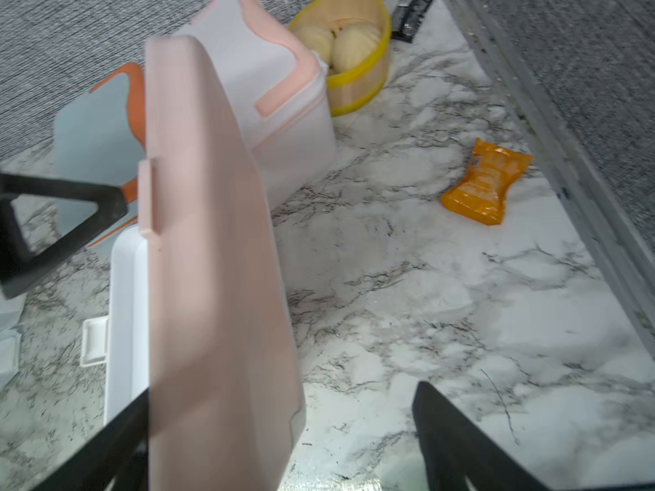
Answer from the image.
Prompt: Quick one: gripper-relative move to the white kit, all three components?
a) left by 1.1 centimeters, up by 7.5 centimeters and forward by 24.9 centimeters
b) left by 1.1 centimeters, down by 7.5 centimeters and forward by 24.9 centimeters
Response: a) left by 1.1 centimeters, up by 7.5 centimeters and forward by 24.9 centimeters

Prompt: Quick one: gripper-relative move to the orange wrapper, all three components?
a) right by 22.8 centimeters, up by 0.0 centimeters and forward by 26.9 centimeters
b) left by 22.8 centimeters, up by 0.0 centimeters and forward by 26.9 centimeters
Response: a) right by 22.8 centimeters, up by 0.0 centimeters and forward by 26.9 centimeters

